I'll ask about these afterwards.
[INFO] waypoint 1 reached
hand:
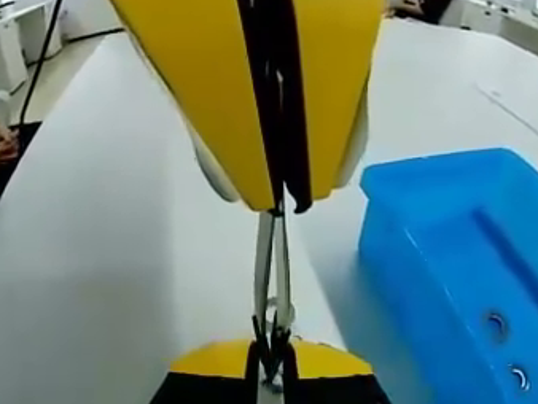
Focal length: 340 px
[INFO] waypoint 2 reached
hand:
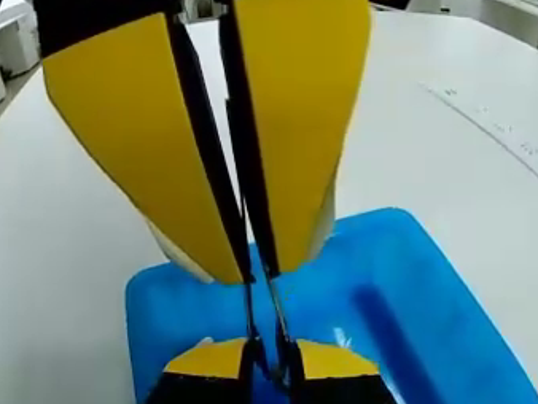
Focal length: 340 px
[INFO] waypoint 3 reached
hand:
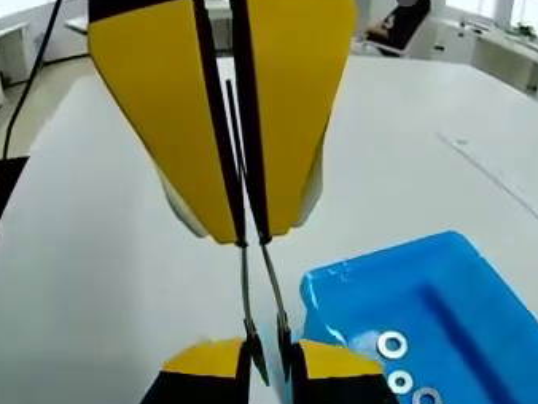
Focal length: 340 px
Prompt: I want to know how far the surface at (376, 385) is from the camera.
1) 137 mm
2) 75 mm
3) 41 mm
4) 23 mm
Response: 2) 75 mm

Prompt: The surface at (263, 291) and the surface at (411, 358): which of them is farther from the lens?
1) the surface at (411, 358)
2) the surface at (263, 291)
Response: 2) the surface at (263, 291)

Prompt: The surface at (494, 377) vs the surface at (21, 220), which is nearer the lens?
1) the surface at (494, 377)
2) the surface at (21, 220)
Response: 1) the surface at (494, 377)

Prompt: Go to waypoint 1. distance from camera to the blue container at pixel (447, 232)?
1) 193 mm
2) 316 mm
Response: 1) 193 mm

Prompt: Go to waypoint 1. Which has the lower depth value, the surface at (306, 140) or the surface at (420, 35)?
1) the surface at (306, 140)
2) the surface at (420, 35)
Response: 1) the surface at (306, 140)

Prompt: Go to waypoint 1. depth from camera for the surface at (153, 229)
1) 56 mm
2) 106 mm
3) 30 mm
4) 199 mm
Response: 4) 199 mm

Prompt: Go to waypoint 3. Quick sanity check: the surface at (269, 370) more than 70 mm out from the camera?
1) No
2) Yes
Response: 2) Yes

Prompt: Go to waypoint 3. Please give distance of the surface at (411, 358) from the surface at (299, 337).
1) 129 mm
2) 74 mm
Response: 2) 74 mm

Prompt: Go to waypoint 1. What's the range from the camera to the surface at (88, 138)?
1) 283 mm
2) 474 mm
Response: 1) 283 mm

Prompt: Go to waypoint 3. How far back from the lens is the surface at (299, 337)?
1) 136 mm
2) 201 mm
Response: 2) 201 mm

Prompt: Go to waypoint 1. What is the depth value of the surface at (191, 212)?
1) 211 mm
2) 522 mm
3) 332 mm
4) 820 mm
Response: 1) 211 mm

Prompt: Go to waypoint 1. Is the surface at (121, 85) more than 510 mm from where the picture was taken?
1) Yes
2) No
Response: 2) No

